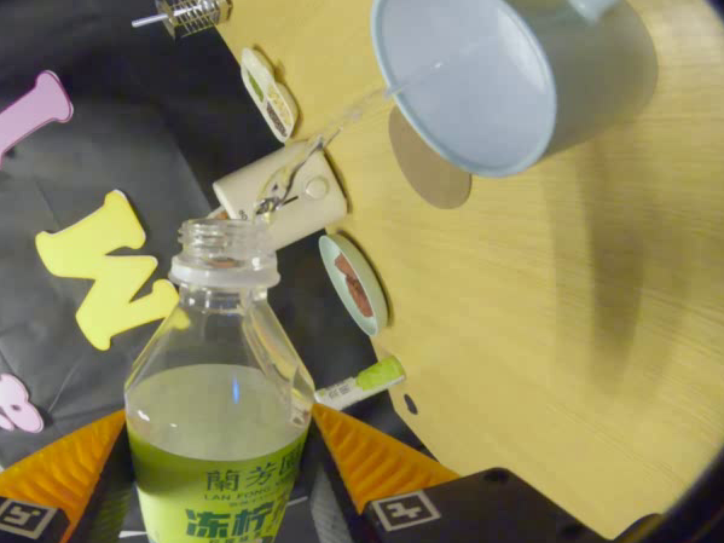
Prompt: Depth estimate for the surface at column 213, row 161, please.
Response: about 720 millimeters

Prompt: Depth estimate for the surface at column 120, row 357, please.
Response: about 810 millimeters

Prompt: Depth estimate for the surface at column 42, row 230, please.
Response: about 667 millimeters

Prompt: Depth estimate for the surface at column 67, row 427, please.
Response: about 812 millimeters

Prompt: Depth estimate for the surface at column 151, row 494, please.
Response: about 91 millimeters

